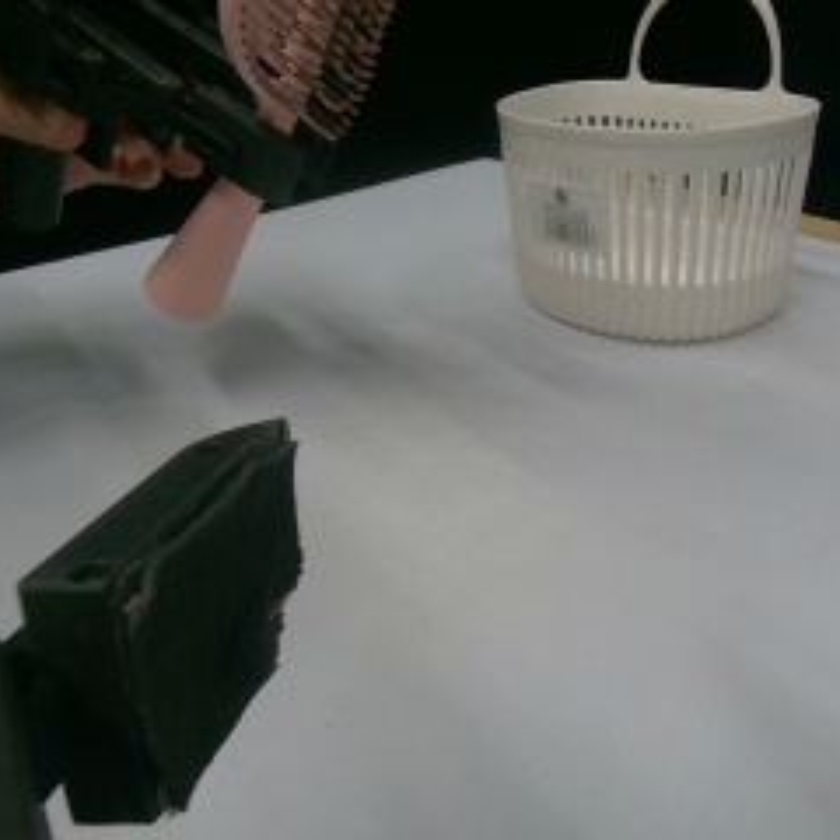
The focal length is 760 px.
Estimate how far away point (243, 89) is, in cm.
28.2
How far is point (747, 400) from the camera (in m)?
0.323
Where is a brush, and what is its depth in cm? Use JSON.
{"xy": [309, 43], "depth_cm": 23.7}
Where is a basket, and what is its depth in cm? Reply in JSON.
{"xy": [659, 194], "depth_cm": 32.5}
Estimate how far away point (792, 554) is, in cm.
24.1
